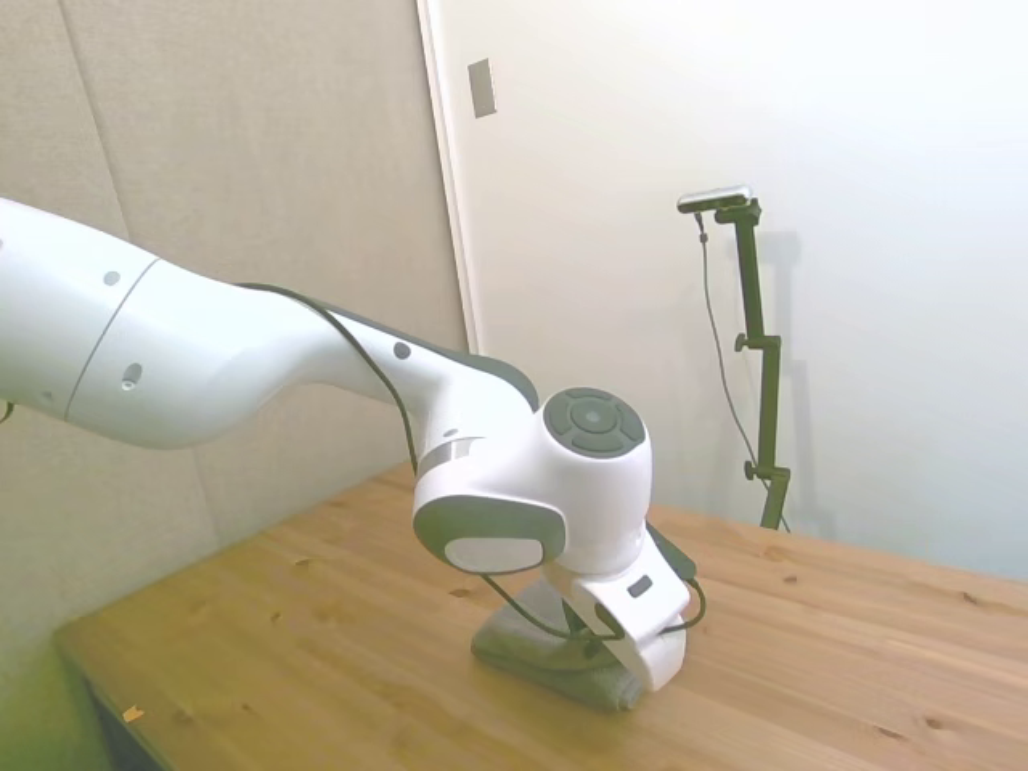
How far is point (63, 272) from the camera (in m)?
0.326
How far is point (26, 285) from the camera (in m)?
0.317
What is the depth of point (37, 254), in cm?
32.4
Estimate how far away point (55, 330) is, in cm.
32.2
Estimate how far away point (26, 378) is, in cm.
32.9
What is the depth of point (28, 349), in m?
0.321
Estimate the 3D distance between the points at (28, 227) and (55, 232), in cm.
1.2
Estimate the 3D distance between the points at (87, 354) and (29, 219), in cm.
7.9
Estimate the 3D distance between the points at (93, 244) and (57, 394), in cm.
8.3
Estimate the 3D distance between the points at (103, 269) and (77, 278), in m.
0.014
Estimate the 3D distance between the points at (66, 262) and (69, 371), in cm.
5.7
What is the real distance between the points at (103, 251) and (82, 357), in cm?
6.1
